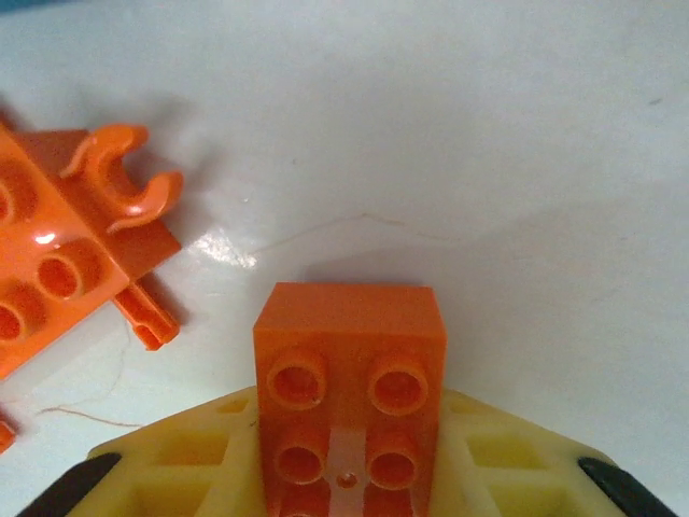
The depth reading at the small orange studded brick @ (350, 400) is 7.3cm.
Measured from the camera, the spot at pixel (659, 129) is 7.4cm away.
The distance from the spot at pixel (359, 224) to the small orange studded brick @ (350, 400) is 3.4cm.
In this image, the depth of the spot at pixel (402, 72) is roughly 7.6cm.
